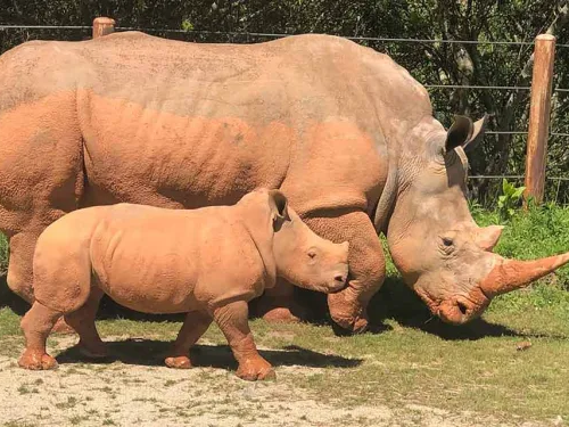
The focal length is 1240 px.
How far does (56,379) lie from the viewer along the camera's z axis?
6974 millimetres

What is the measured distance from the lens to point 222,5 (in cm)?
1273

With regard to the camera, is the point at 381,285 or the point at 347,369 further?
the point at 381,285

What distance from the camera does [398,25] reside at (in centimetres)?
1302

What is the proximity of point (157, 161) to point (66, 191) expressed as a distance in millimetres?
622

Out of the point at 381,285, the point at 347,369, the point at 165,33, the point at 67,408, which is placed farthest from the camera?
the point at 165,33

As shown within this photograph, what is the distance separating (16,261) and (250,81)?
1.98 metres

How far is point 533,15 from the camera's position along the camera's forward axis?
515 inches

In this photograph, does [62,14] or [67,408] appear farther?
[62,14]

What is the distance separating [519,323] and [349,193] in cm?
180

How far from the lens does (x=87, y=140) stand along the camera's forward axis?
8.09 meters

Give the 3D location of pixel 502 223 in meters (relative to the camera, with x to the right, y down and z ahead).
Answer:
(1.91, 0.09, 10.81)

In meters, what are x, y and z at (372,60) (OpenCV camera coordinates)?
(0.63, -1.09, 8.88)

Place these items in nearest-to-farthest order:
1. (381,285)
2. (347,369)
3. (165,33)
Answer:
(347,369) < (381,285) < (165,33)

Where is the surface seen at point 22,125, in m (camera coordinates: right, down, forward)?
(-1.67, -0.56, 7.94)

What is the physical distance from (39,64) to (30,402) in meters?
2.57

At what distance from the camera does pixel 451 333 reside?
345 inches

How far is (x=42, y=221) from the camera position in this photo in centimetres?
807

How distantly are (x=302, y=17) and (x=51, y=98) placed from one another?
5.26 m

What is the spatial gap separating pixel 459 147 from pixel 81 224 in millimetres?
2860

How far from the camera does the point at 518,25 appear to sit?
1332cm

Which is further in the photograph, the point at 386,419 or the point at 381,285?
the point at 381,285

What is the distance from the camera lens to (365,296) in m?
8.57
